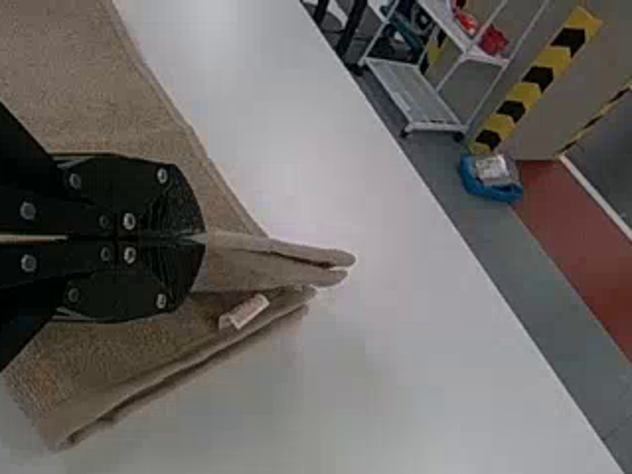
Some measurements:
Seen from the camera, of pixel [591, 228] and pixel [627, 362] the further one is pixel [591, 228].
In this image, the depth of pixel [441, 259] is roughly thirty-nine centimetres.
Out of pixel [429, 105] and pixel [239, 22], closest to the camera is pixel [239, 22].
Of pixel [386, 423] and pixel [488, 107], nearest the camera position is pixel [386, 423].
